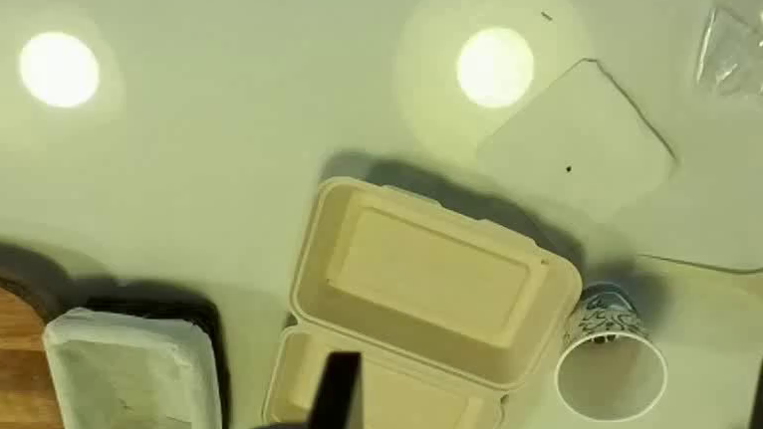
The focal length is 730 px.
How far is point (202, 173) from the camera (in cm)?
66.4
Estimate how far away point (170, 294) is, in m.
0.74
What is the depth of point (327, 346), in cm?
73.3
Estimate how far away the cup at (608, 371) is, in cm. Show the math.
Real size ≈ 10.1 cm
Edge pixels: (573, 310), (635, 418)
Size in the image = √((635 − 573)² + (418 − 310)²) = 125 px
Distance = focal length × real size ÷ size in the image = 730 × 10.1 ÷ 125 = 59.0 cm
